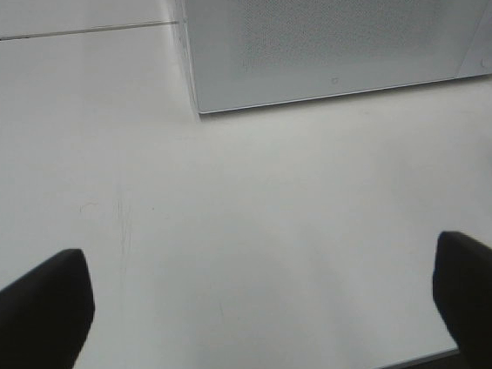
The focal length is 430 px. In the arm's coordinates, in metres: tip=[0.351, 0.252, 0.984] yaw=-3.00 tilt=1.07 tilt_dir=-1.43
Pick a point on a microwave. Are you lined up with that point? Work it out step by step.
Microwave: at (266, 40)
Where the gripper would land, going straight down: below the image
Error right in the image ~ 0.009 m
Error up in the image ~ 0.357 m
Image right, in the arm's axes = (cos(yaw), sin(yaw)) = (cos(-3.00), sin(-3.00)) = (-0.990, -0.141)
Image up, in the arm's axes = (-sin(yaw), cos(yaw)) = (0.141, -0.990)
Move = error right * image right + error up * image up = 0.009 * (-0.990, -0.141) + 0.357 * (0.141, -0.990) = (0.041, -0.355) m
New position = tip + move = (0.351, 0.252) + (0.041, -0.355) = (0.392, -0.103) m
Distance to move = sqrt(0.041**2 + (-0.355)**2) = 0.357 m
Lined up (within 0.02 m)? 0.357 >= 0.02, so no
